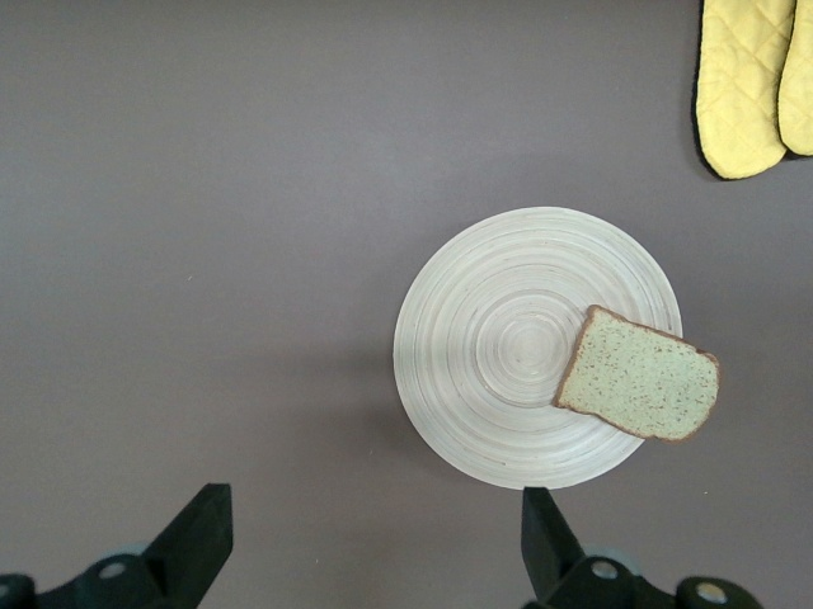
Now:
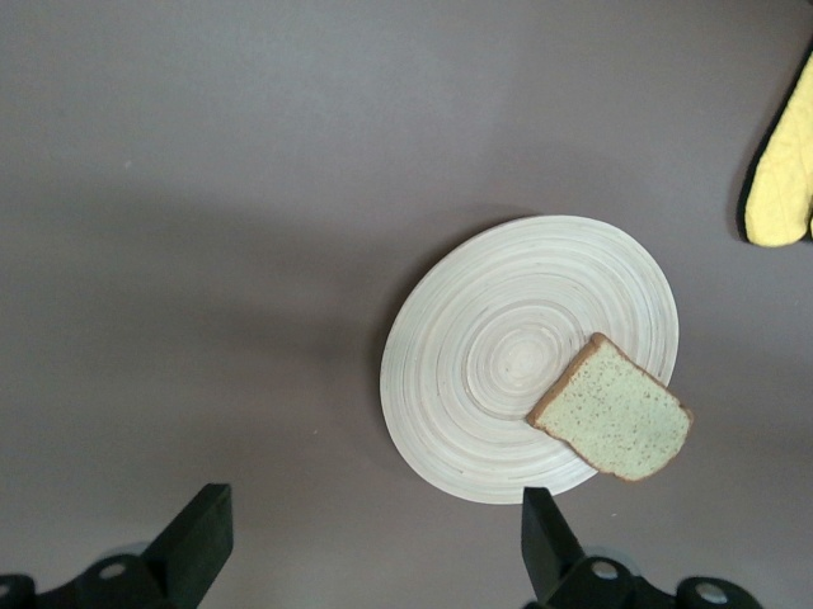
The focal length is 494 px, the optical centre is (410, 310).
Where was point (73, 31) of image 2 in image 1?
[143, 204]
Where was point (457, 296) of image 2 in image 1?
[444, 305]
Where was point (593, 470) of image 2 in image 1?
[638, 438]
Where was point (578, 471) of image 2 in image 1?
[624, 443]
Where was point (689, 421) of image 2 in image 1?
[714, 365]
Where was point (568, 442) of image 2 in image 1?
[597, 414]
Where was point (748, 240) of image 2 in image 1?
[721, 177]
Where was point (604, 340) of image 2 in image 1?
[596, 309]
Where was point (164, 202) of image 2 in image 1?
[215, 294]
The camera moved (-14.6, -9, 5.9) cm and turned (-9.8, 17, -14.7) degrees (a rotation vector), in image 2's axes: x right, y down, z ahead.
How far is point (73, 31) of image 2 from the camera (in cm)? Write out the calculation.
Same point in image 1: (143, 204)
Lens distortion: small
Corrected for the turn = (143, 204) rotated by (9.8, -17, 14.7) degrees = (-57, -40)
Disparity in x = -57 - 73 = -130 px
Pixels from centre = -57 - 410 = -467 px
Depth = (focal length × move right - pixels from centre × move ahead) / disparity = (494 × (-14.6) - (-467) × 5.9) / (-130) = (-7212.4 - (-2755.3)) / (-130) = -4457.1 / (-130) = 34.3 cm
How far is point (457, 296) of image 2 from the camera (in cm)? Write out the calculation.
Same point in image 1: (444, 305)
Lens distortion: small
Corrected for the turn = (444, 305) rotated by (9.8, -17, 14.7) degrees = (307, 209)
Disparity in x = 307 - 457 = -150 px
Pixels from centre = 307 - 410 = -103 px
Depth = (focal length × move right - pixels from centre × move ahead) / disparity = (494 × (-14.6) - (-103) × 5.9) / (-150) = (-7212.4 - (-607.7)) / (-150) = -6604.7 / (-150) = 44.0 cm
